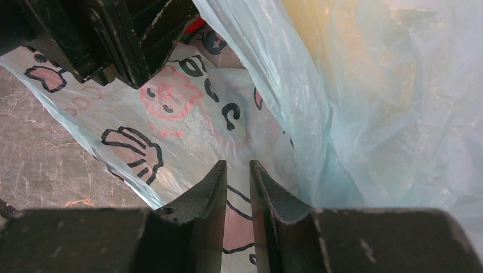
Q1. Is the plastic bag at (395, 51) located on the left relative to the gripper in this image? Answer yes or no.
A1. No.

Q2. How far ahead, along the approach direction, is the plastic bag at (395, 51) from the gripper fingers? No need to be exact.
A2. About 56 mm.

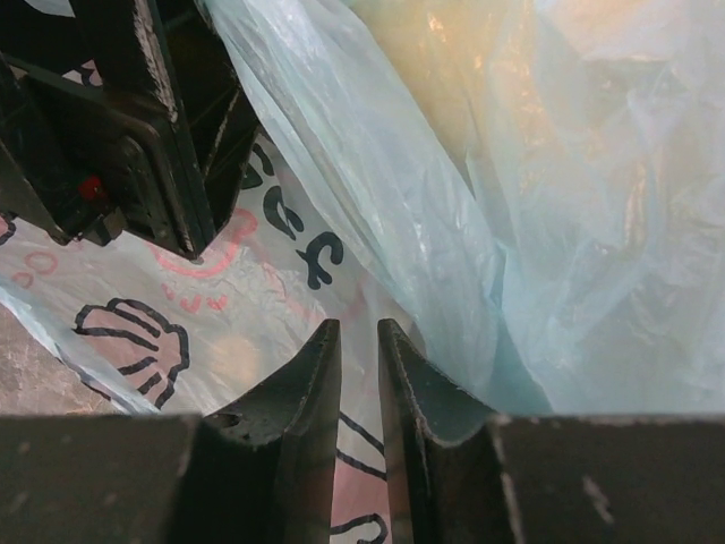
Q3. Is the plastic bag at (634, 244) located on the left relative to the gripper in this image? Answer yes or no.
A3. No.

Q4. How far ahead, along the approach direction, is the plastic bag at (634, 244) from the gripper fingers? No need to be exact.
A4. About 27 mm.

